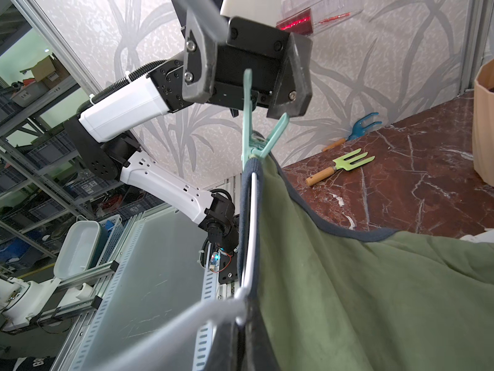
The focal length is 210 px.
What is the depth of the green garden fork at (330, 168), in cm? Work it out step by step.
Physical size ≈ 18.7 cm
Endpoints: (306, 179), (367, 154)
Size in pixels = √((367 − 306)² + (179 − 154)²) = 66 px
Distance from the camera = focal length × physical size / size in pixels = 210 × 18.7 / 66 = 59.5 cm
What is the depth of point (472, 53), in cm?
57.1
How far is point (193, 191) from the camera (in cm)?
46.3
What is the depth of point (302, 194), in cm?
59.8
